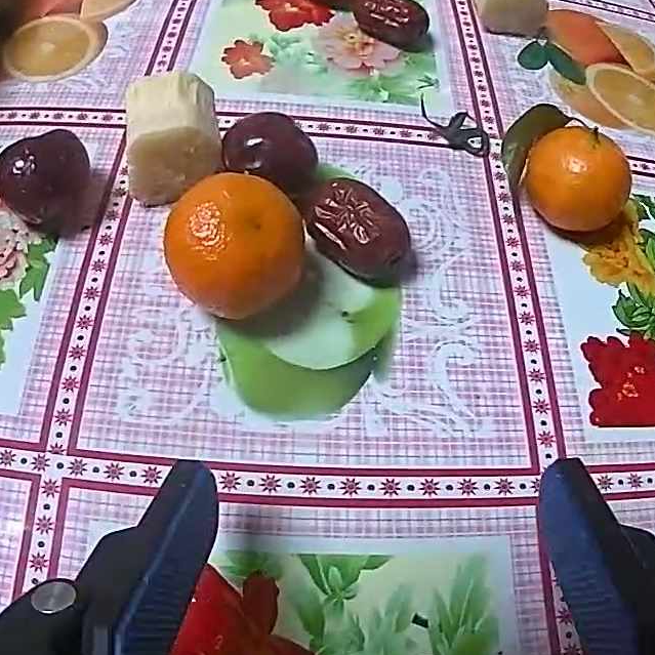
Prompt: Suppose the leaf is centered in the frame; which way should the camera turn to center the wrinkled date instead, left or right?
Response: Left

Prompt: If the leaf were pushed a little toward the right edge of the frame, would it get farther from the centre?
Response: Yes

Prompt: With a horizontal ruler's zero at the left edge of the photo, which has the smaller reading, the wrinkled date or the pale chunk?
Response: The pale chunk

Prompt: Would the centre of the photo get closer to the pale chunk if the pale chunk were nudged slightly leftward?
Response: No

